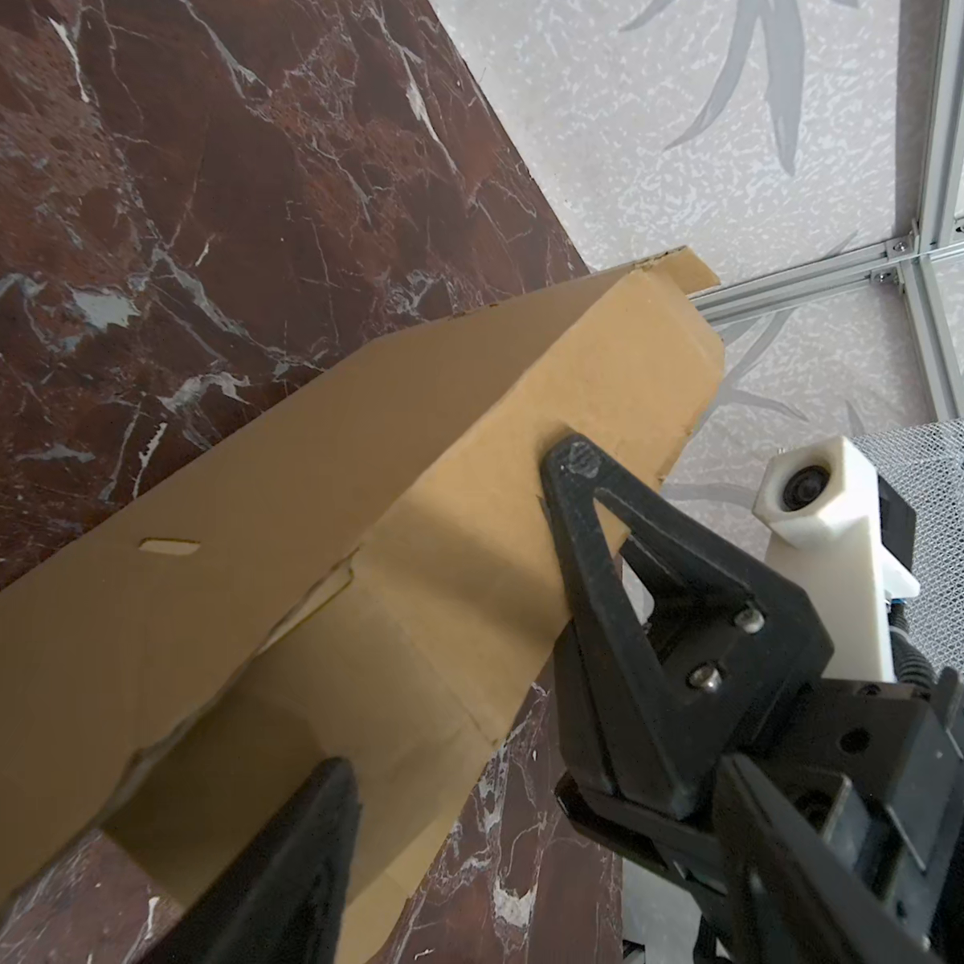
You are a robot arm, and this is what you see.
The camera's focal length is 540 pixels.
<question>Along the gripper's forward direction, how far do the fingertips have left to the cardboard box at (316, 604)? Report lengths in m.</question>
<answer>0.013 m</answer>
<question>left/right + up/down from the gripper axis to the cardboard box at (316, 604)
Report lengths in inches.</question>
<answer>1.5 in left and 1.1 in up</answer>
